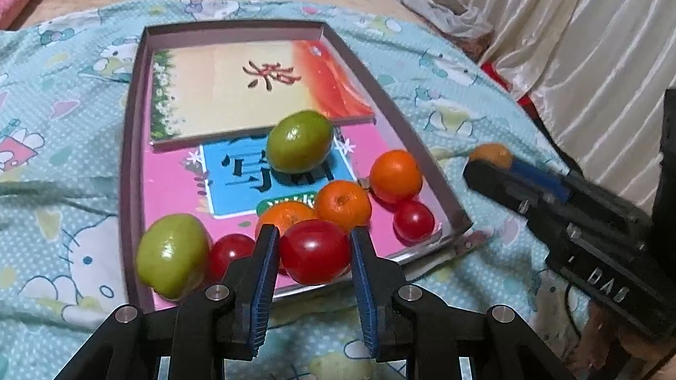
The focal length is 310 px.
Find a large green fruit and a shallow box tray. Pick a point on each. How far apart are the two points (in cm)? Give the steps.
Large green fruit: at (298, 141), depth ≈ 21.0 cm
Shallow box tray: at (132, 133), depth ≈ 20.3 cm
Difference across the image ≈ 12.8 cm
Depth difference = 21.0 − 20.3 = 0.7 cm
Distance = √(difference across the image² + depth difference²) = √(12.8² + 0.7²) = 12.8 cm
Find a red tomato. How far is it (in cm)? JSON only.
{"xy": [314, 252], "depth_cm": 11.3}
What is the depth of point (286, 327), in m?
0.162
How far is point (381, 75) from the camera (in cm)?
35.6
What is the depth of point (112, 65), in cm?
26.9
